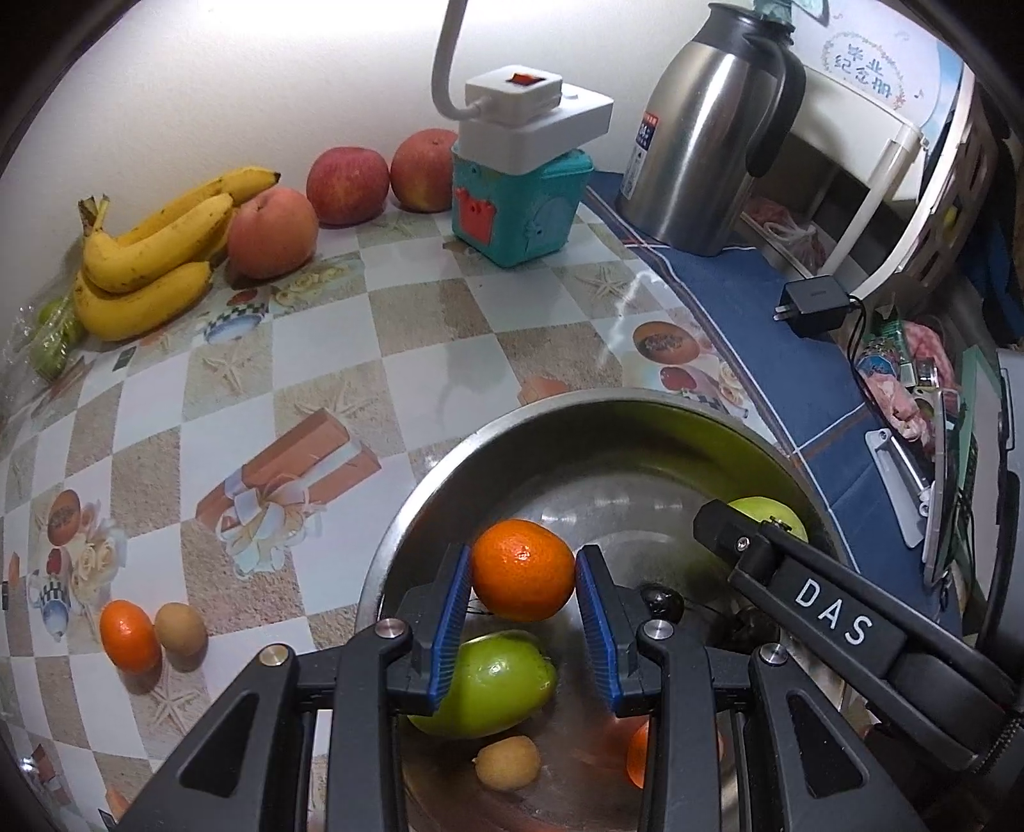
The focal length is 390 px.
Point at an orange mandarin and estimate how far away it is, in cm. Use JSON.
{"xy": [521, 569], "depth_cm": 11.1}
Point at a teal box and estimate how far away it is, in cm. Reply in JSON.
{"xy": [518, 205], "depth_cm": 21.5}
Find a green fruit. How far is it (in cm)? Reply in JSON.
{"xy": [493, 685], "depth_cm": 11.4}
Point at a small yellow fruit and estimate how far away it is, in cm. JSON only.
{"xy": [505, 761], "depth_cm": 11.0}
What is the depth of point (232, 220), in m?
0.192
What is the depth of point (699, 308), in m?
0.278
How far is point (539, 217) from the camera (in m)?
0.233
